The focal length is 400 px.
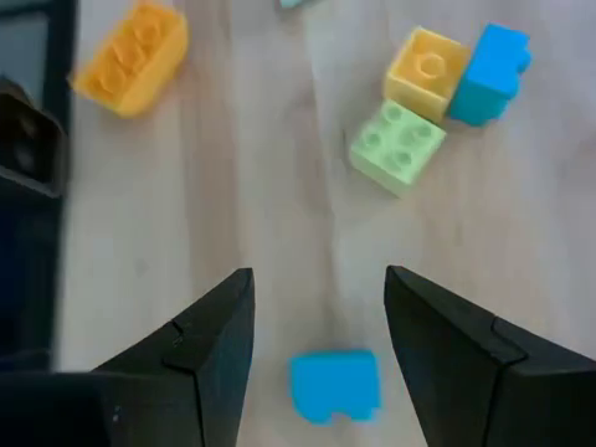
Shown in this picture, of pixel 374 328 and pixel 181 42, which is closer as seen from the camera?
pixel 374 328

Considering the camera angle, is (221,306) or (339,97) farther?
(339,97)

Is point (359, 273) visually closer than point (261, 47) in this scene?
Yes

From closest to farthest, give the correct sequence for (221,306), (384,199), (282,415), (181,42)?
(221,306), (282,415), (384,199), (181,42)

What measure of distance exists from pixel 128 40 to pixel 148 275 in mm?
126

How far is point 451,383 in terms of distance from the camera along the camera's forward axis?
73 mm

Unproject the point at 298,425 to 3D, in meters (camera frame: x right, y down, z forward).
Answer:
(0.000, 0.087, 0.175)

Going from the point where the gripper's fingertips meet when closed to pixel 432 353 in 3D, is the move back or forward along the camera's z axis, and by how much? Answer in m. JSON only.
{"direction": "back", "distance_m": 0.030}

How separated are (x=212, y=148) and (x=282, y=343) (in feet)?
0.35

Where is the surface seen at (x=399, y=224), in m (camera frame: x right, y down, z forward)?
(0.048, 0.000, 0.194)

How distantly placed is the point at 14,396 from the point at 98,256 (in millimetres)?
186

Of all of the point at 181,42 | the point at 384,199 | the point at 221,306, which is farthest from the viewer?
the point at 181,42

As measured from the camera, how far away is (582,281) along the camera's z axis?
179 millimetres

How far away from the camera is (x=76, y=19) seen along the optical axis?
24.9 centimetres

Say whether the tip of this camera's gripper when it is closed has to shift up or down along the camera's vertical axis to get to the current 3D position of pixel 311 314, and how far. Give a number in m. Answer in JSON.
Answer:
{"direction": "down", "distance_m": 0.024}

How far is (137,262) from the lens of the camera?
0.20 meters

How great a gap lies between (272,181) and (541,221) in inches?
5.05

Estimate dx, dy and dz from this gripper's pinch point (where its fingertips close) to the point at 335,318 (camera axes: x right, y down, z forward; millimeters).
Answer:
(9, 25, 76)

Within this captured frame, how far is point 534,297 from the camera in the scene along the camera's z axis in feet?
0.59

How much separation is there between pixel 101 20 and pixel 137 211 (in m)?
0.13

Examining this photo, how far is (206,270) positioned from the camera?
0.20m

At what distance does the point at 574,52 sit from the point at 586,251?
104mm

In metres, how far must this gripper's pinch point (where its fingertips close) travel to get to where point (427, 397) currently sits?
0.04

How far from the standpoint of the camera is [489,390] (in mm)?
62

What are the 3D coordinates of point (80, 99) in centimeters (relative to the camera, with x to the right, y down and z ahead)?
(-12.7, -7.2, 23.2)

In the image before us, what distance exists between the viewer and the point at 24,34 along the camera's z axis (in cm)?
25.0

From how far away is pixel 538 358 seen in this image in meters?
0.06
